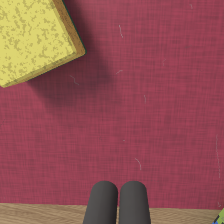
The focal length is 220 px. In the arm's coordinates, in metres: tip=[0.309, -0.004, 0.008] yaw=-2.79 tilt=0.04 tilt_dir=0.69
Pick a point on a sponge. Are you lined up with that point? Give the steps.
Sponge: at (28, 39)
Where the gripper would land: (127, 122)
Error right in the picture ≈ -0.067 m
Error up in the picture ≈ 0.073 m
Picture right, in the arm's axes = (cos(yaw), sin(yaw)) = (cos(-2.79), sin(-2.79)) = (-0.939, -0.344)
Picture up, in the arm's axes = (-sin(yaw), cos(yaw)) = (0.344, -0.939)
Move = error right * picture right + error up * picture up = -0.067 * (-0.939, -0.344) + 0.073 * (0.344, -0.939) = (0.088, -0.045) m
Target = tip + move = (0.309, -0.004) + (0.088, -0.045) = (0.397, -0.049) m
Distance to move = sqrt(0.088^2 + (-0.045)^2) = 0.099 m
Lined up (within 0.02 m)? 0.099 >= 0.02, so no
